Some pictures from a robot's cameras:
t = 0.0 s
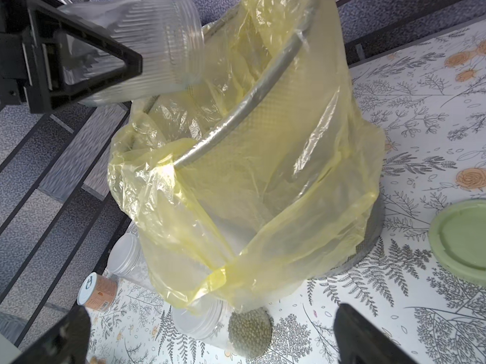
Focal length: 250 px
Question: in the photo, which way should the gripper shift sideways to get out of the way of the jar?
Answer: right

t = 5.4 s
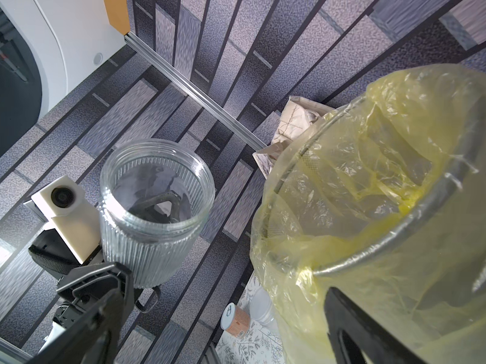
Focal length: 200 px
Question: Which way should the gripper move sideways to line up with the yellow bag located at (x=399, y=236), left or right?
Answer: right

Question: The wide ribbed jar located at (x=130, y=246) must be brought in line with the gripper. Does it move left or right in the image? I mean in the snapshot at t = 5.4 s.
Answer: right

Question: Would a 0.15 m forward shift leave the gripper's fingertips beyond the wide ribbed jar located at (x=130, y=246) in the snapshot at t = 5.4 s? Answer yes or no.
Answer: yes

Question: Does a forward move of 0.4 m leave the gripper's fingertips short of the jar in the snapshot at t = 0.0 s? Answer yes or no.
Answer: no

